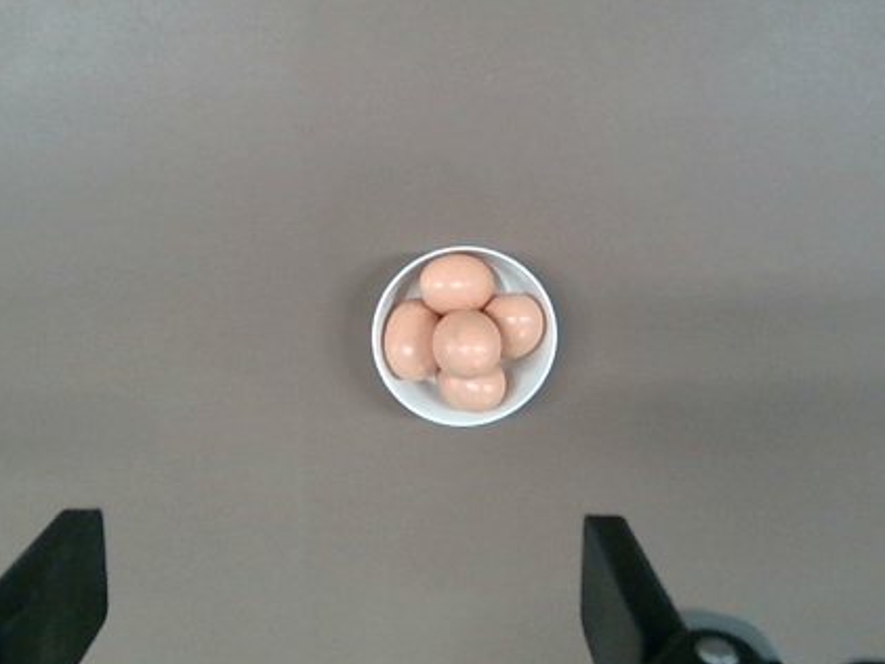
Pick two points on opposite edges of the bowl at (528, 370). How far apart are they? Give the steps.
Physical span ≈ 11.8 cm
Edge pixels: (373, 336), (556, 336)
Span in the image = 556 - 373 = 183 px
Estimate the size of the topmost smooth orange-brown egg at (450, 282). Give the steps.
Physical span ≈ 4.6 cm
Edge pixels: (421, 282), (492, 282)
Span in the image = 492 - 421 = 71 px
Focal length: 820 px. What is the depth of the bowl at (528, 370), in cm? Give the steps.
Depth = focal length × physical span / span in the image = 820 × 11.8 / 183 = 52.9 cm
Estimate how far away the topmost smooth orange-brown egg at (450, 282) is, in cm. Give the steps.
Depth = focal length × physical span / span in the image = 820 × 4.6 / 71 = 53.1 cm
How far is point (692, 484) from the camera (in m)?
0.577
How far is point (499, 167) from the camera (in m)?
0.551
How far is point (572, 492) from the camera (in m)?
0.579
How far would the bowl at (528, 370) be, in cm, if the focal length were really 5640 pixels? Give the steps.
Depth = focal length × physical span / span in the image = 5640 × 11.8 / 183 = 363.7 cm
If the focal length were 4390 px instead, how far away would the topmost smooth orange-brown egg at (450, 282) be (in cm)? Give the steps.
Depth = focal length × physical span / span in the image = 4390 × 4.6 / 71 = 284.4 cm
